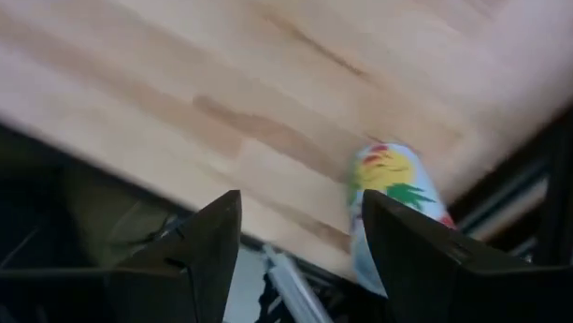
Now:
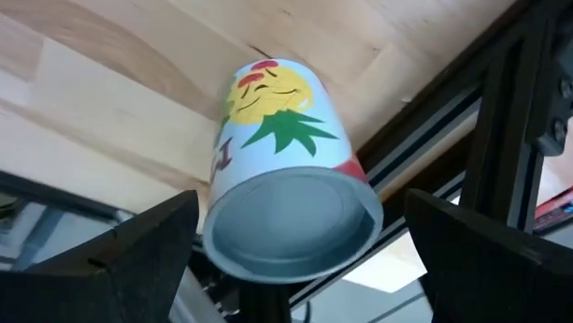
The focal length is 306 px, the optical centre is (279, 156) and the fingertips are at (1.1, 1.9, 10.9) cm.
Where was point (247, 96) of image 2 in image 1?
[370, 172]
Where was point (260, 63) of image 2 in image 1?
[375, 147]
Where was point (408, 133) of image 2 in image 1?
[489, 194]
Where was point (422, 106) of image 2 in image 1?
[501, 174]
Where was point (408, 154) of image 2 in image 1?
[490, 211]
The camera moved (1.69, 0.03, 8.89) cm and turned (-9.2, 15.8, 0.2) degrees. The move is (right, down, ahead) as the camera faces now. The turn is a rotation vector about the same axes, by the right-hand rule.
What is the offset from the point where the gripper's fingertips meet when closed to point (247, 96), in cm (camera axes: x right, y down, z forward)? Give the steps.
Match in image 1: (370, 172)
Lens distortion: small
Without the rotation = (370, 172) rotated by (9.2, -15.8, -0.2) degrees = (283, 123)
Shift in x = 283 - 247 = 36 px
Pixels from centre = 283 - 279 = 4 px
Depth = (focal length * move right - pixels from centre * move ahead) / shift = (306 * 1.69 - 4 * 8.89) / 36 = (517.14 - 35.56) / 36 = 481.58 / 36 = 13.4 cm
Right of the camera = (x - centre x) * depth / focal length = (247 - 279) * 13.4 / 306 = -1.4 cm
Down from the camera = (y - centre y) * depth / focal length = (96 - 156) * 13.4 / 306 = -2.6 cm
Offset = (right, down, depth) - fingertips = (-1.4, -2.6, 13.4) - (1.1, 1.9, 10.9) = (-2.5, -4.5, 2.5) cm
Between the fingers? no
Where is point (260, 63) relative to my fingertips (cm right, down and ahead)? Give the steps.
Match in image 1: (375, 147)
Lens distortion: small
Without the rotation = (375, 147) rotated by (9.2, -15.8, -0.2) degrees = (288, 98)
Shift in y = 98 - 63 = 35 px
Pixels from centre = 98 - 156 = -58 px
Depth = (focal length * move down - pixels from centre * move ahead) / shift = (306 * 0.03 - (-58) * 8.89) / 35 = (9.18 - (-515.62)) / 35 = 524.8 / 35 = 15.0 cm
Right of the camera = (x - centre x) * depth / focal length = (260 - 279) * 15.0 / 306 = -0.9 cm
Down from the camera = (y - centre y) * depth / focal length = (63 - 156) * 15.0 / 306 = -4.6 cm
Offset = (right, down, depth) - fingertips = (-0.9, -4.6, 15.0) - (1.1, 1.9, 10.9) = (-2.0, -6.5, 4.1) cm
Between the fingers? no
